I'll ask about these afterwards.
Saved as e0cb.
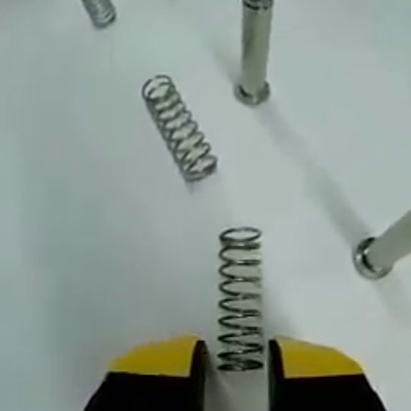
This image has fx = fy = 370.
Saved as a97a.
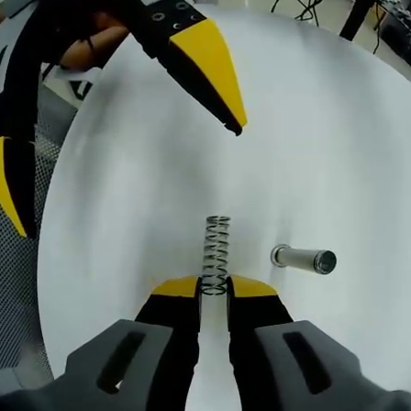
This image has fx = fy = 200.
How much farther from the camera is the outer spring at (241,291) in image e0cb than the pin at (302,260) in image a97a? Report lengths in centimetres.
4.6

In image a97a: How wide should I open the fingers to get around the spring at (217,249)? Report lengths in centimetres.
1.6

